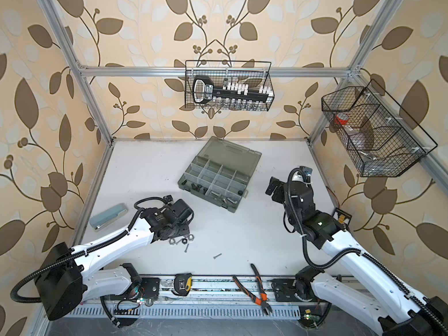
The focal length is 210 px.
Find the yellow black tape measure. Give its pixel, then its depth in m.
(181, 280), 0.747 m
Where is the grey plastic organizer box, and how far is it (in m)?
(220, 172), 1.069 m
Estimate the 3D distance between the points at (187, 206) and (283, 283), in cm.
47.5
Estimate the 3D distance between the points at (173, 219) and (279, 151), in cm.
79.5
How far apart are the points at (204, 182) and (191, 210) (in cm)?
35.0
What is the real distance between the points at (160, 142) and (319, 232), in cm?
91.0
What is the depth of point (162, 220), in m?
0.574
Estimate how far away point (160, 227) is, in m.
0.561
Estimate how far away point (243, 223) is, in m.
0.921
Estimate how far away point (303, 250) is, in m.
0.524
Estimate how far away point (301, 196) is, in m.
0.545
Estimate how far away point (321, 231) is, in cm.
52.5
